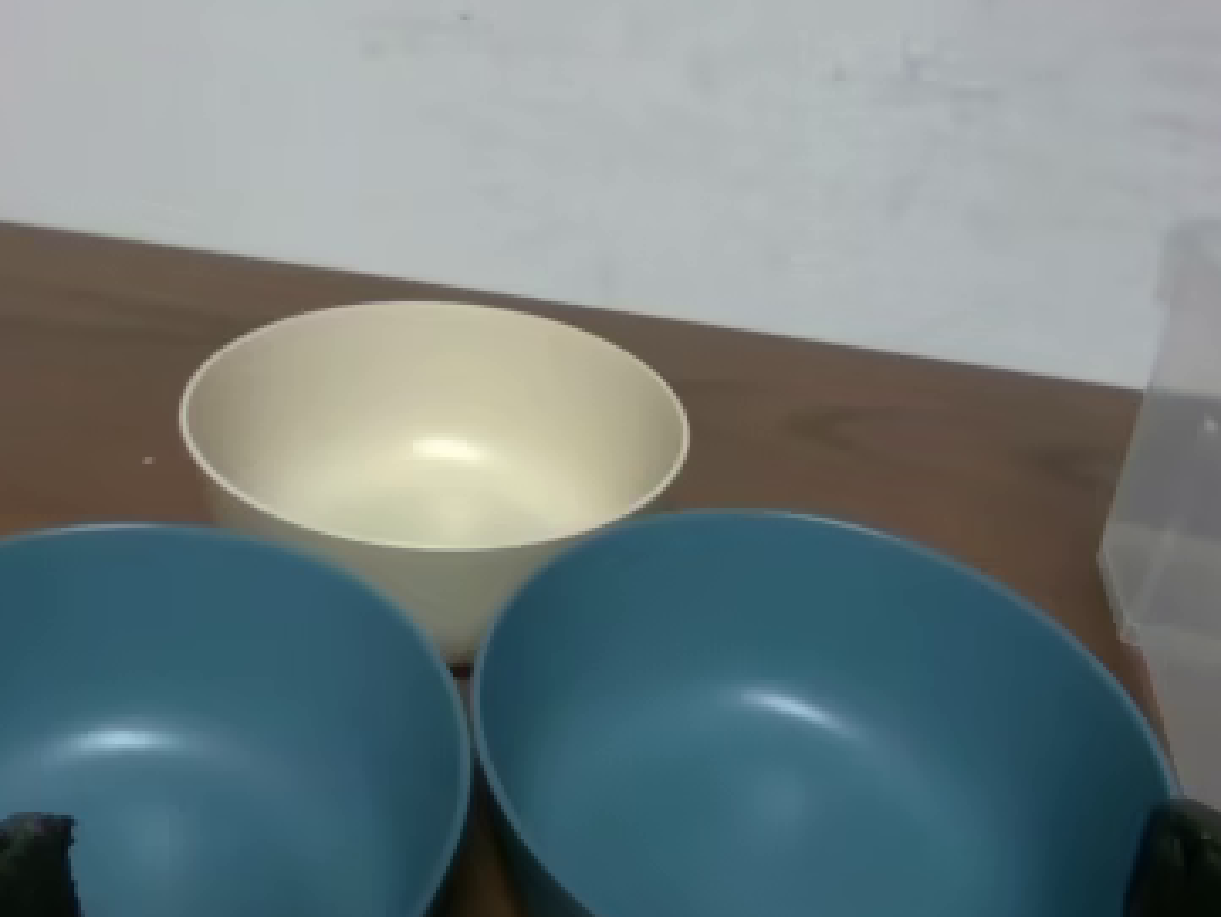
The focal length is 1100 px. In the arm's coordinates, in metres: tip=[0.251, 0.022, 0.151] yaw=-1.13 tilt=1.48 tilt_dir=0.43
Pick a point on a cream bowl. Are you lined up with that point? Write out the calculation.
Cream bowl: at (434, 458)
Where the gripper would land if lowered straight down: below the picture
Offset right in the picture ≈ -0.042 m
Offset up in the picture ≈ 0.325 m
Picture right, in the arm's axes = (cos(yaw), sin(yaw)) = (cos(-1.13), sin(-1.13)) = (0.427, -0.904)
Picture up, in the arm's axes = (-sin(yaw), cos(yaw)) = (0.904, 0.427)
Move = offset right · picture right + offset up · picture up = -0.042 · (0.427, -0.904) + 0.325 · (0.904, 0.427) = (0.276, 0.177) m
Goal = tip + move = (0.251, 0.022) + (0.276, 0.177) = (0.527, 0.199) m
Length of the move = √(0.276² + 0.177²) = 0.328 m
Lined up (within 0.02 m)? 0.328 ≥ 0.02, so no
